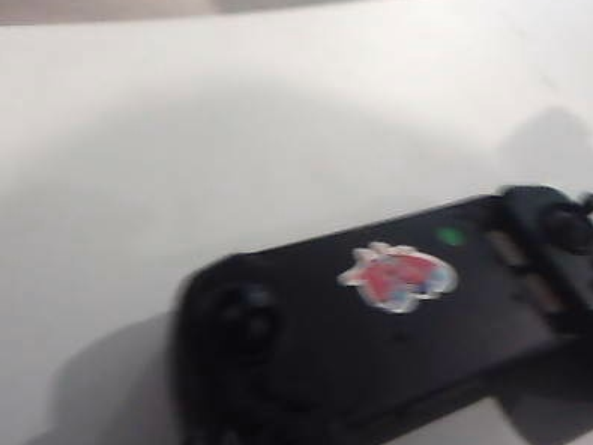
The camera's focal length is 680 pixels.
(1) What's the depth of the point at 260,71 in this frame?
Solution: approx. 40.4 cm
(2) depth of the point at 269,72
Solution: approx. 40.6 cm
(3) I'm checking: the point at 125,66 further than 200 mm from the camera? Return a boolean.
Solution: true
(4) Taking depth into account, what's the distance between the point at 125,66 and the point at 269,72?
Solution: approx. 8.6 cm
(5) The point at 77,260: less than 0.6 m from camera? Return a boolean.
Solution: true
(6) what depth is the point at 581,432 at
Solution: approx. 31.1 cm
